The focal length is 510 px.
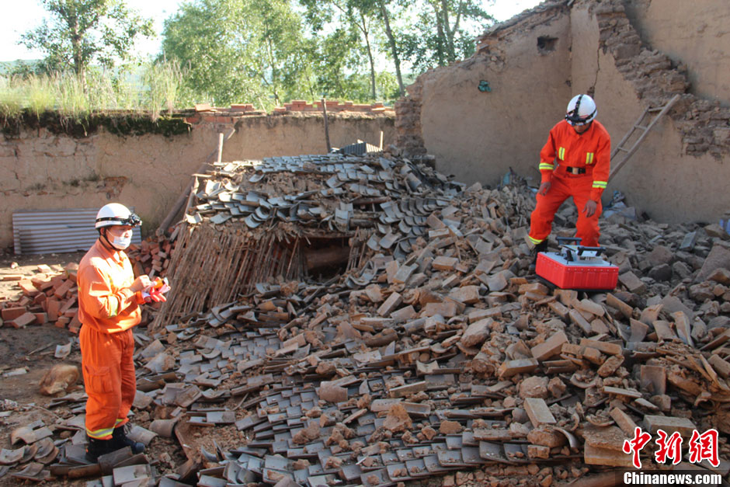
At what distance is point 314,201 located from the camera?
789 cm

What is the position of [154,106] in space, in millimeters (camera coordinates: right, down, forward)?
(-4541, -2971, 10953)

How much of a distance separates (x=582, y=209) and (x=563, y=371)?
2018mm

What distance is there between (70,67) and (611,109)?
51.5 feet

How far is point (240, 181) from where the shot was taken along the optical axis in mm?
8312

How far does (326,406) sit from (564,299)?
238 centimetres

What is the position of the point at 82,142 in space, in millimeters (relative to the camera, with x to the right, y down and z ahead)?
(-5806, -2076, 10422)

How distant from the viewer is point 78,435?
4543 millimetres

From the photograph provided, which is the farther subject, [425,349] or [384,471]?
[425,349]

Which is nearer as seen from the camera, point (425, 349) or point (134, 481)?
point (134, 481)

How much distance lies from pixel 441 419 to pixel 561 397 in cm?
92

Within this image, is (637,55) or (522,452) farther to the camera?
(637,55)

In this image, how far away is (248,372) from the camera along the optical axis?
5.43 metres

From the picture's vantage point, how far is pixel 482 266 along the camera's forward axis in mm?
5879

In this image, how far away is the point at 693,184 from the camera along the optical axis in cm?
727

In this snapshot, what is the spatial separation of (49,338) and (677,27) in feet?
33.5

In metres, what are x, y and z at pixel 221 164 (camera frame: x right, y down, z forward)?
(-2.52, -1.39, 8.90)

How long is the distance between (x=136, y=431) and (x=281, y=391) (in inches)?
52.8

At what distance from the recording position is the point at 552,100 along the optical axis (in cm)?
1002

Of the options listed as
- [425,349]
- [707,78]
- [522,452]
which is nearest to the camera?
[522,452]

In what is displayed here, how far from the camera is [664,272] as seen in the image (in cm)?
542

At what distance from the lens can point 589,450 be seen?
3.23 m

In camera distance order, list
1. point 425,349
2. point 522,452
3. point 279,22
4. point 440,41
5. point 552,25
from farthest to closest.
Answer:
point 279,22 > point 440,41 > point 552,25 > point 425,349 > point 522,452
